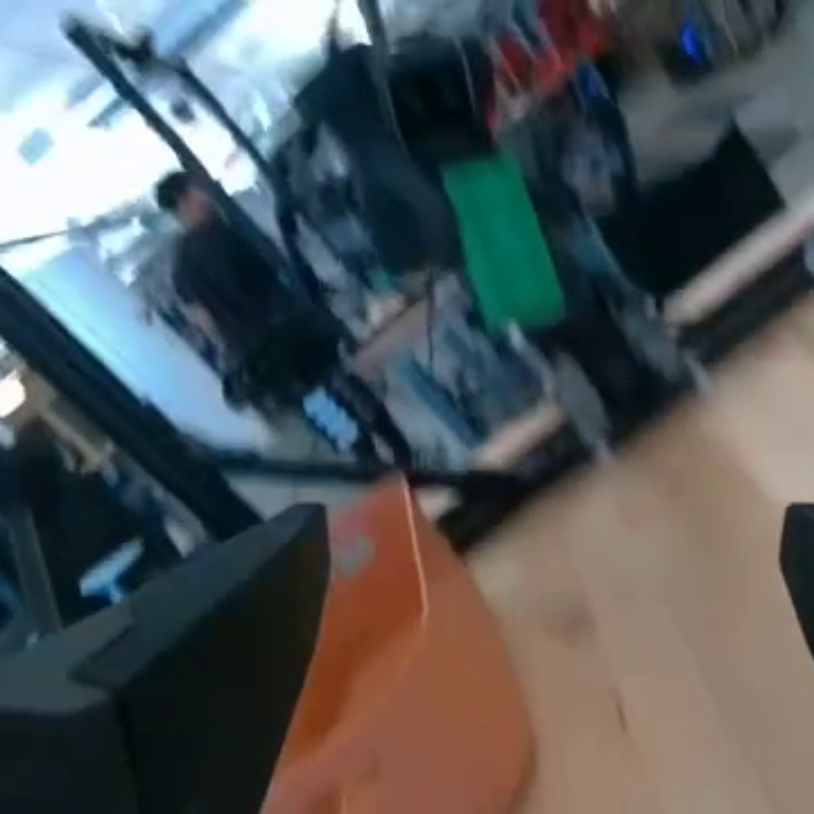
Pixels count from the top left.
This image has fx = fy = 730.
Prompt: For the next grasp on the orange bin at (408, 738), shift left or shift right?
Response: left

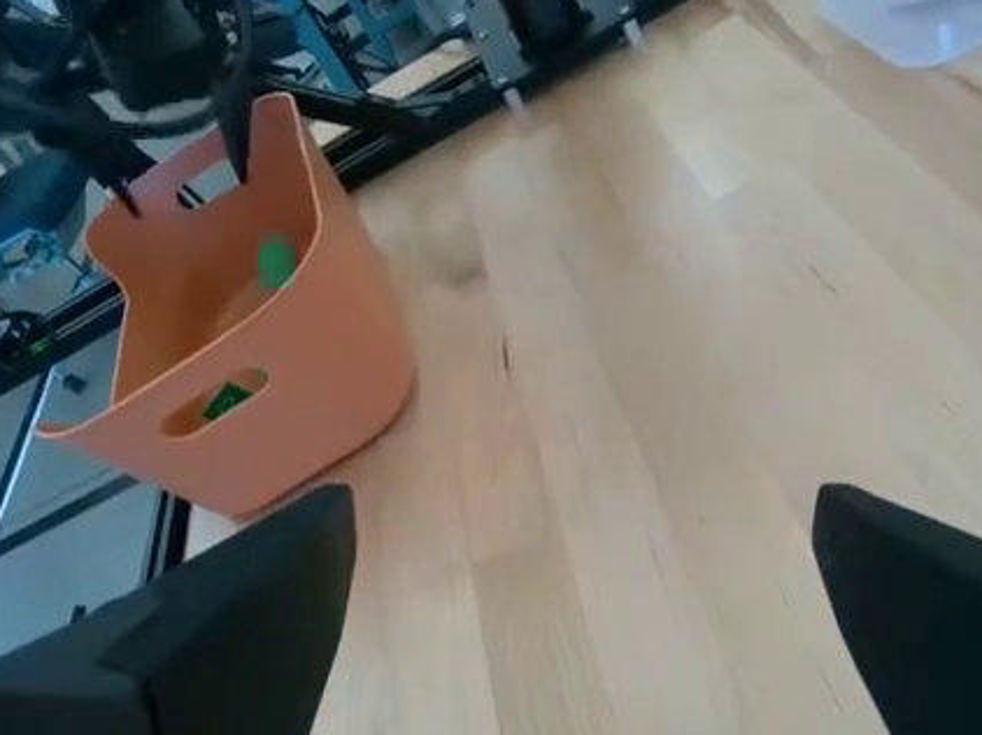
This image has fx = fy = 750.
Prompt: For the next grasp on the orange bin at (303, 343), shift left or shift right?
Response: left

